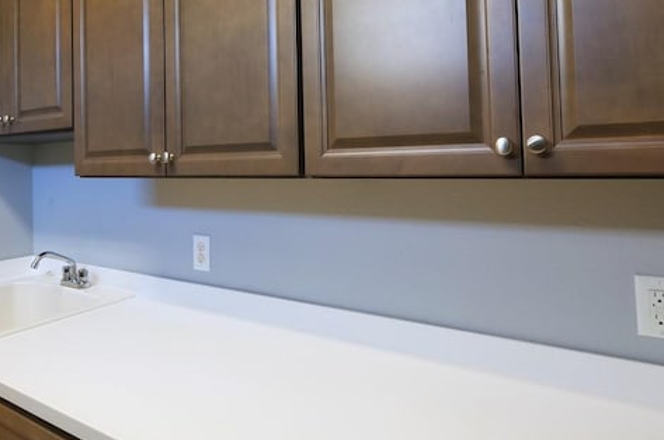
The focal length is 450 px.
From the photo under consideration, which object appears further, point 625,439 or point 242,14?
point 242,14

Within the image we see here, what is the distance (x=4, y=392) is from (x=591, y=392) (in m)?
1.25

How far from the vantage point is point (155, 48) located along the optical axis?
1.21 meters

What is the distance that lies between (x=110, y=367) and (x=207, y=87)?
2.35ft

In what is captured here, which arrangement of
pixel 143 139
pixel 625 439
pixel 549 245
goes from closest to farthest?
pixel 625 439, pixel 549 245, pixel 143 139

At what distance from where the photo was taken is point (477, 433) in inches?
31.8

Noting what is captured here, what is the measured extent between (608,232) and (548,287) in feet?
0.54

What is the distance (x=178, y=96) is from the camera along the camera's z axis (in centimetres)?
118

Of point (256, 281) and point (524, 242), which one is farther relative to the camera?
point (256, 281)

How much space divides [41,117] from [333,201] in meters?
1.05

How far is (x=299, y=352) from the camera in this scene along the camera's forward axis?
1.17m

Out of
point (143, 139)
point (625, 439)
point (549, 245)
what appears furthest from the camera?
point (143, 139)

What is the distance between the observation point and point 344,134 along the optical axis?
3.14 ft

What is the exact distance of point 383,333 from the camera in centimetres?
119

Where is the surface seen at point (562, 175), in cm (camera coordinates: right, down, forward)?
(37, -7, 77)

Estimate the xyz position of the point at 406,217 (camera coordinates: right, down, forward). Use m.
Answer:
(0.19, -0.01, 1.20)

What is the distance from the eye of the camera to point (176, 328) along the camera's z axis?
131 cm

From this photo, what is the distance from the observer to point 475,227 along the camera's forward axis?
3.67 feet

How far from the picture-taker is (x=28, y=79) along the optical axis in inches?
60.5

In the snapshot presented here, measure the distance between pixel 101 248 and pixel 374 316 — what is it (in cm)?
123

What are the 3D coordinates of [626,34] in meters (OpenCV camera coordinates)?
(0.44, -0.27, 0.72)

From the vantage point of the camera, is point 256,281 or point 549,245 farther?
point 256,281

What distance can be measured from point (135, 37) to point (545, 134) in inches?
42.2
